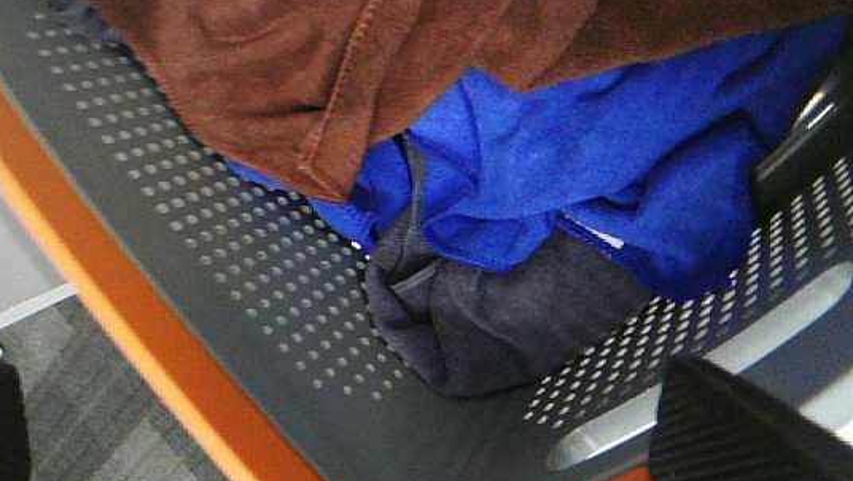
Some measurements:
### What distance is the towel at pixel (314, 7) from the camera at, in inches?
13.5 in.

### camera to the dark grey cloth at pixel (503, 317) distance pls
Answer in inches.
13.8 in.

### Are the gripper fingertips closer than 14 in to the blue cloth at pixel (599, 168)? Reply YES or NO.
YES.

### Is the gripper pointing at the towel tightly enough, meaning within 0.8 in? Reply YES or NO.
NO.

